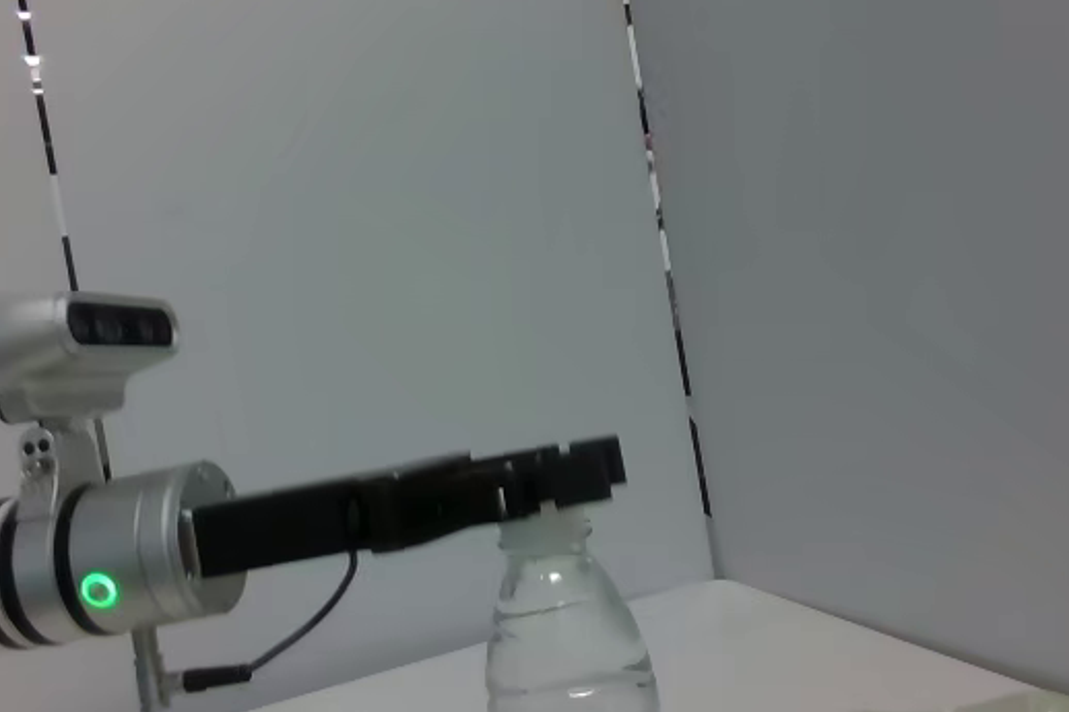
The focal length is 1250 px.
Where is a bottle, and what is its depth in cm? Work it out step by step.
Position in the image: (574, 686)
Edge pixels: (485, 662), (645, 642)
Span in the image = sqrt((645 - 485)^2 + (662 - 642)^2) = 161 px
Real span: about 5.7 cm
Distance = focal length * real span / span in the image = 1250 * 5.7 / 161 = 44.3 cm
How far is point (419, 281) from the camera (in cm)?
85.3
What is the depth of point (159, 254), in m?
0.798
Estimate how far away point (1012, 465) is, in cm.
63.7
